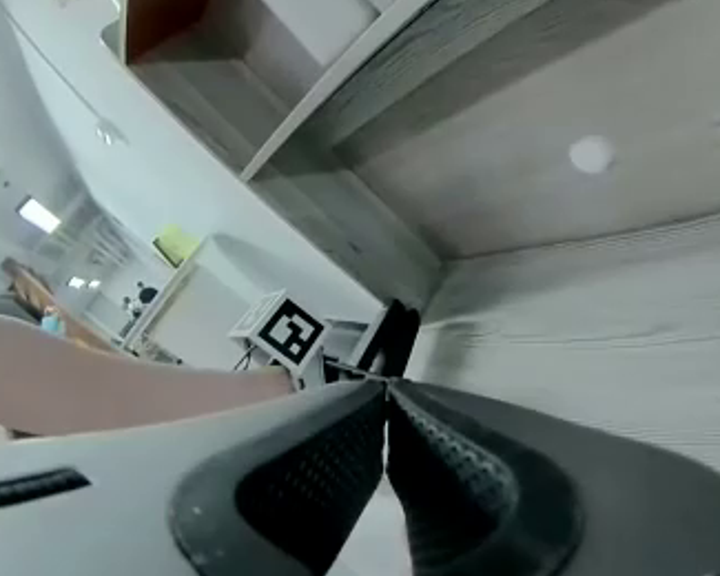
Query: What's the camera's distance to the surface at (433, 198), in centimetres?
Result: approximately 45.5 cm
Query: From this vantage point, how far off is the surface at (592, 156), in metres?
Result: approximately 0.275 m
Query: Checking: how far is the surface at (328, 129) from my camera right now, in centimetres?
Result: approximately 41.5 cm
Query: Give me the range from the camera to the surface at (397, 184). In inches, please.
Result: approximately 18.4 in
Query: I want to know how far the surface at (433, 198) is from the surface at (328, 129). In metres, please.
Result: approximately 0.176 m
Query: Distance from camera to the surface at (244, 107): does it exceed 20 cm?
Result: yep
